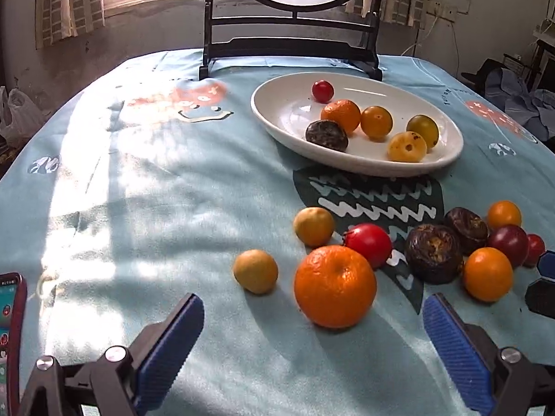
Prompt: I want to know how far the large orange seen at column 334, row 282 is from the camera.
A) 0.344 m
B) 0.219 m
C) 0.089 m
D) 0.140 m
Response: D

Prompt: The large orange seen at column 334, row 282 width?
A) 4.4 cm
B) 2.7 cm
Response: A

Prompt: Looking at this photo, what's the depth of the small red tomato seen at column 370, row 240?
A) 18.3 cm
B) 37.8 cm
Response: A

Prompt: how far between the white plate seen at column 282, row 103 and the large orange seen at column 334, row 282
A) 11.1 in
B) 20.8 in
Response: A

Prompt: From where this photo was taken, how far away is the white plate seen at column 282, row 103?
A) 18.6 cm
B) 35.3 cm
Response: B

